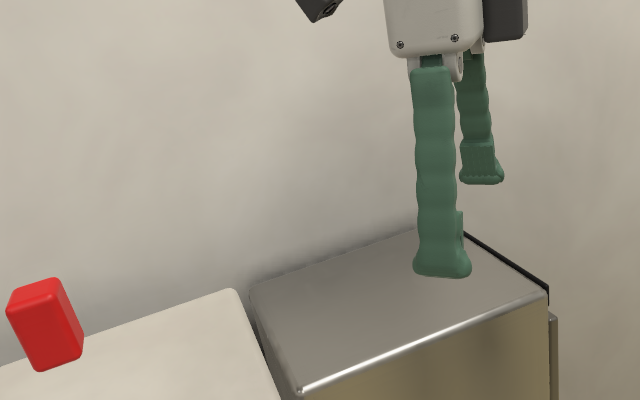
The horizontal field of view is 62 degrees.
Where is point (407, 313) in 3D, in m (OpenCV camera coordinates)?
(0.128, 0.167, 0.775)

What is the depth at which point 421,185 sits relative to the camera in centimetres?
30.8

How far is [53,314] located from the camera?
0.258m

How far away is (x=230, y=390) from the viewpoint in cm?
61.7

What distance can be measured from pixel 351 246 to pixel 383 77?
1.057ft

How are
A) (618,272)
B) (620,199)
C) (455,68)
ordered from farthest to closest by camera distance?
(618,272) → (620,199) → (455,68)

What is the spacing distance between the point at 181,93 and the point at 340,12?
0.290m

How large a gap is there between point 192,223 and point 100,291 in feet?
0.617

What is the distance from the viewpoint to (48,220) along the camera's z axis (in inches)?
32.21

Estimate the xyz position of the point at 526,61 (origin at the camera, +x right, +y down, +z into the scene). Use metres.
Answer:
(0.398, -0.267, 1.018)

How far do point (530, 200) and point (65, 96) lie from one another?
2.993ft

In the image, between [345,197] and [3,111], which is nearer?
[3,111]

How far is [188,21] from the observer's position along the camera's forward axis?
794 mm

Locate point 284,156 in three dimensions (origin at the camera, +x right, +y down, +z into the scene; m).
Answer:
(-0.061, -0.075, 0.914)

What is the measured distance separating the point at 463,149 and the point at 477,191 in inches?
27.42

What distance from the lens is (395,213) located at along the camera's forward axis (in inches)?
40.50

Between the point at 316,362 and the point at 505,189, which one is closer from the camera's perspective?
the point at 316,362

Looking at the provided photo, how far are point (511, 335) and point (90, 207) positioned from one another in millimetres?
669

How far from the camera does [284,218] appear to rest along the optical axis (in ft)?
3.124

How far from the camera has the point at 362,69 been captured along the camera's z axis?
0.911m

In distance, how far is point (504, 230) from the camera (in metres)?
1.136

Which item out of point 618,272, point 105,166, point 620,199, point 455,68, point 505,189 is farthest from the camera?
point 618,272

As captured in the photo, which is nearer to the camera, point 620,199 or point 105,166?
point 105,166
